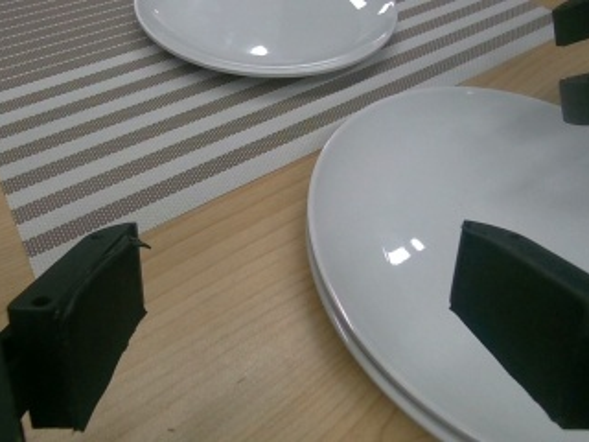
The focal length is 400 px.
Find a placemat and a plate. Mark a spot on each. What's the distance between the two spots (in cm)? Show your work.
Placemat: at (127, 133), depth ~ 24.1 cm
Plate: at (243, 37), depth ~ 29.8 cm
Offset across the image ~ 10.8 cm
Depth offset = 29.8 - 24.1 = 5.7 cm
Distance = sqrt(offset across the image**2 + depth offset**2) = sqrt(10.8**2 + 5.7**2) = 12.2 cm
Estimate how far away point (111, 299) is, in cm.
7.9
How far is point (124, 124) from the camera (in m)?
0.246
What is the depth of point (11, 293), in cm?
18.0
